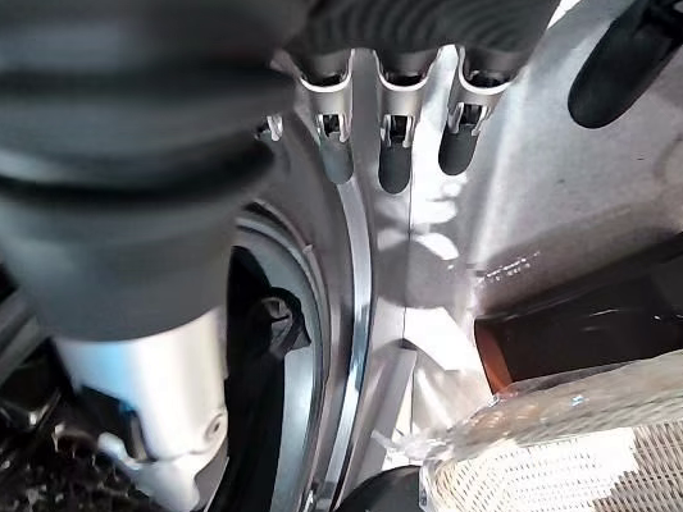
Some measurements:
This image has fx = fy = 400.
| the surface at 608,300/the surface at 456,37 farther from lens | the surface at 608,300 |
| the surface at 501,202–the surface at 608,300 distance | 20 centimeters |
| the surface at 634,462 or the surface at 652,96 farther away | the surface at 652,96 |
| the surface at 501,202 depth | 59 centimeters |
| camera depth of the surface at 269,165 | 7 centimeters |
| the surface at 659,110 camera distance | 47 centimeters |
| Euclidean the surface at 269,165–the surface at 652,96 | 57 centimeters |
